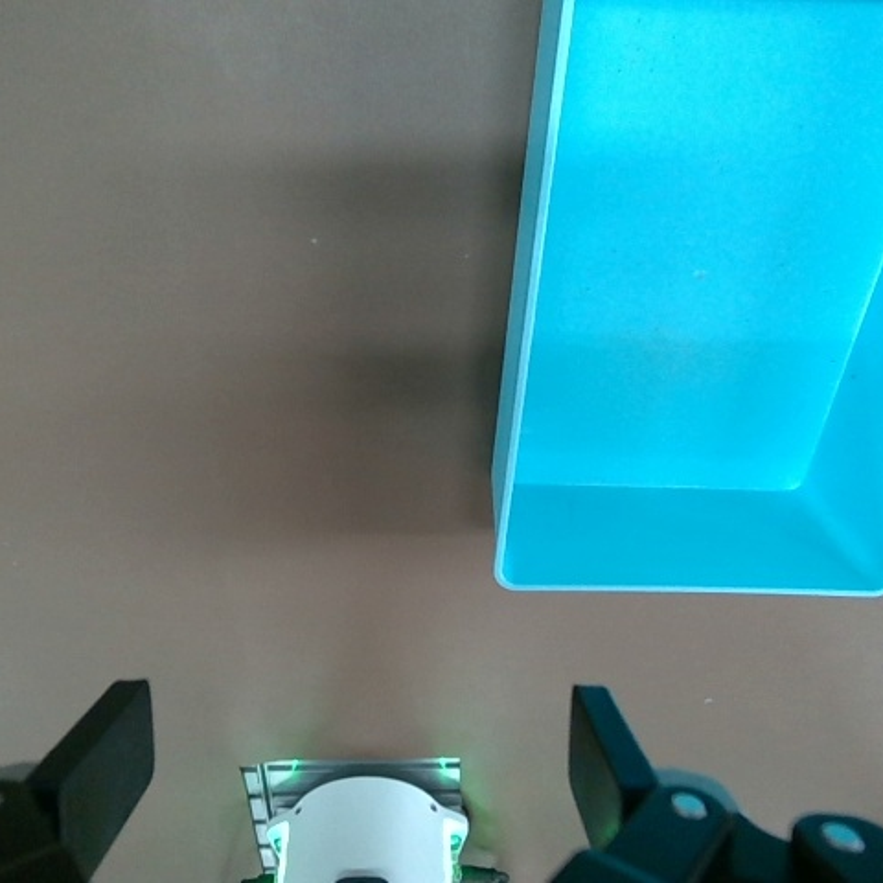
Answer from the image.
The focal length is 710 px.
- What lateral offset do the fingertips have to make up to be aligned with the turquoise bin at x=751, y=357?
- Right: 22.7 centimeters.
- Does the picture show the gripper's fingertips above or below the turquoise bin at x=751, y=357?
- Below.
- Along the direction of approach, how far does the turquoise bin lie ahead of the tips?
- 29.4 centimeters.
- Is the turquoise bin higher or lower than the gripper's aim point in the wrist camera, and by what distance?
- Up: 8.1 centimeters.
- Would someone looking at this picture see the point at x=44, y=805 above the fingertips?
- No.
